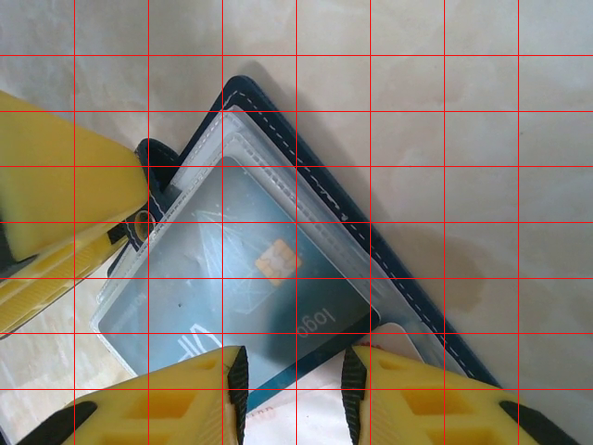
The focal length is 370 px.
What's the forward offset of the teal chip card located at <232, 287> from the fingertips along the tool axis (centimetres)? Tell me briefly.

Approximately 1.2 centimetres.

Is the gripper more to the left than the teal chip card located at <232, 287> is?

No

